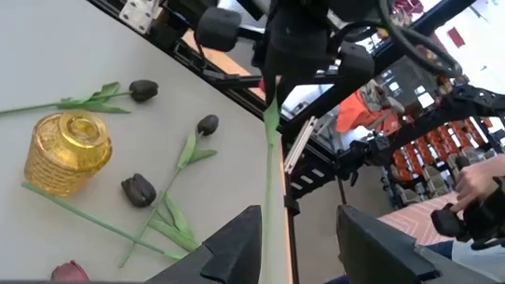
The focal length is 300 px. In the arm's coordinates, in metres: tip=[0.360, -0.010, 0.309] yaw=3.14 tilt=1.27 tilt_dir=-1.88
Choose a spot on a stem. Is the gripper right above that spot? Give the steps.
Stem: pixel (32, 187)
Spot straight below the gripper: below the image
Offset right in the image ~ -0.094 m
Offset up in the image ~ 0.154 m
Image right, in the arm's axes = (cos(yaw), sin(yaw)) = (cos(3.14), sin(3.14)) = (-1.000, 0.002)
Image up, in the arm's axes = (-sin(yaw), cos(yaw)) = (-0.002, -1.000)
Move = offset right * image right + offset up * image up = -0.094 * (-1.000, 0.002) + 0.154 * (-0.002, -1.000) = (0.094, -0.154) m
New position = tip + move = (0.360, -0.010) + (0.094, -0.154) = (0.454, -0.164) m
Distance to move = sqrt(0.094**2 + (-0.154)**2) = 0.180 m
Lined up (within 0.02 m)? 0.180 >= 0.02, so no
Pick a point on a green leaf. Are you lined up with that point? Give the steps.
Green leaf: pixel (201, 154)
Spot straight below the gripper: below the image
Offset right in the image ~ 0.083 m
Offset up in the image ~ 0.337 m
Image right, in the arm's axes = (cos(yaw), sin(yaw)) = (cos(3.14), sin(3.14)) = (-1.000, 0.002)
Image up, in the arm's axes = (-sin(yaw), cos(yaw)) = (-0.002, -1.000)
Move = offset right * image right + offset up * image up = 0.083 * (-1.000, 0.002) + 0.337 * (-0.002, -1.000) = (-0.084, -0.337) m
New position = tip + move = (0.360, -0.010) + (-0.084, -0.337) = (0.276, -0.347) m
Distance to move = sqrt((-0.084)**2 + (-0.337)**2) = 0.347 m
Lined up (within 0.02 m)? 0.347 >= 0.02, so no
